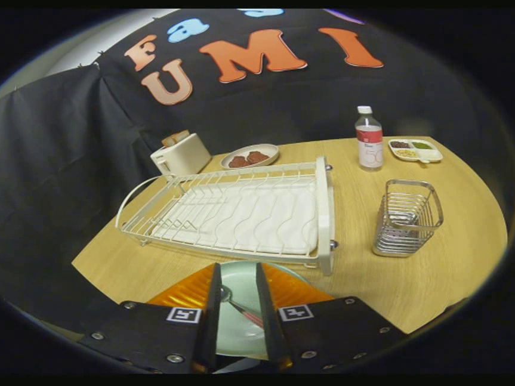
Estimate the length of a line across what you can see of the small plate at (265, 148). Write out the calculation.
Physical size ≈ 19.6 cm
Opposite edges: (222, 160), (279, 152)
Size in pixels = √((279 - 222)² + (160 - 152)²) = 58 px
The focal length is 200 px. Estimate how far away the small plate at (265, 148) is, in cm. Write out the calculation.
Depth = focal length × physical size / size in pixels = 200 × 19.6 / 58 = 67.6 cm
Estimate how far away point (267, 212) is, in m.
0.38
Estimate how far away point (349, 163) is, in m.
0.43
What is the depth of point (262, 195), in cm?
42.6
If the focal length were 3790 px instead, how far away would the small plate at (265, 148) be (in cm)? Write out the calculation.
Depth = focal length × physical size / size in pixels = 3790 × 19.6 / 58 = 1280.8 cm
